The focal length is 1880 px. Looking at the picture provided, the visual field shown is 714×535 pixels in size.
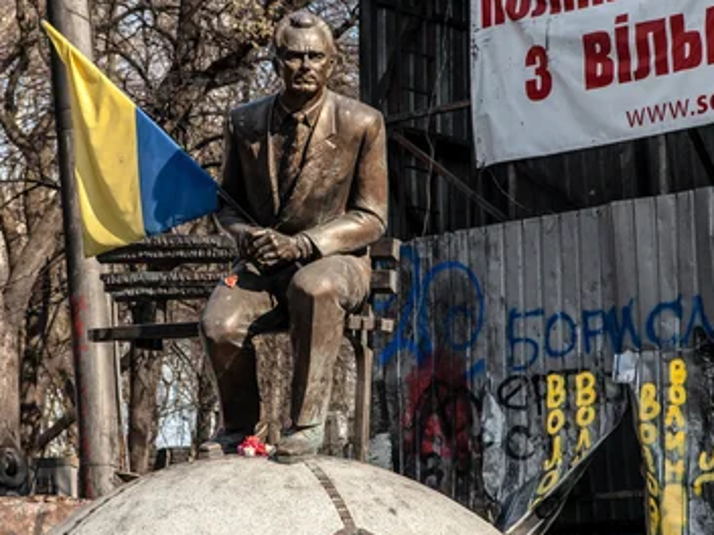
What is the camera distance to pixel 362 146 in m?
5.59

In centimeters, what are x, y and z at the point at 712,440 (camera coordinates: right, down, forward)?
(250, 122, 1329)

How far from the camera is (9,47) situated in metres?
24.2

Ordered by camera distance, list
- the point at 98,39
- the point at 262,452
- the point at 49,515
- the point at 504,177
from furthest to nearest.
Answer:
the point at 98,39 → the point at 504,177 → the point at 49,515 → the point at 262,452

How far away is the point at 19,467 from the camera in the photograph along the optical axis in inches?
756

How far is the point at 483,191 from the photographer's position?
662 inches

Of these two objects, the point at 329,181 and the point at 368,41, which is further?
the point at 368,41

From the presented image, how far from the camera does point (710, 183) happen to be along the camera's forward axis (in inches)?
589

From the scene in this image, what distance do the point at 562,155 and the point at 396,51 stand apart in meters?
1.76

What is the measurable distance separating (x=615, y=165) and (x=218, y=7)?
8408 millimetres

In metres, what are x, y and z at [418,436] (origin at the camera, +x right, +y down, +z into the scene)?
(0.50, 1.37, 15.24)

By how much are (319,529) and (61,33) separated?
22.6 ft

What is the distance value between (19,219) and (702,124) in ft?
50.0

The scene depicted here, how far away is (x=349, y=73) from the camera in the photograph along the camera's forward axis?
78.2ft

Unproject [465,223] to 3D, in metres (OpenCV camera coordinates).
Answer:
(0.96, -0.39, 16.74)

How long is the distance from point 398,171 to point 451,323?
1889mm

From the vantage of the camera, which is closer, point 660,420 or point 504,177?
point 660,420

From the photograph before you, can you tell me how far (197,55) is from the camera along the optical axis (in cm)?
2235

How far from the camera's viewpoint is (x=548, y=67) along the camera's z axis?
15029mm

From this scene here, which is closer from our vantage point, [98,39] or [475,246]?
[475,246]

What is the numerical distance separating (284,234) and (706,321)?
8470 mm

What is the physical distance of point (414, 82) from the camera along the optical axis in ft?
56.0

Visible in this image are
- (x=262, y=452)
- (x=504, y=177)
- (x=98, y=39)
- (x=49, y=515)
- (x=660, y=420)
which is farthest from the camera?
(x=98, y=39)
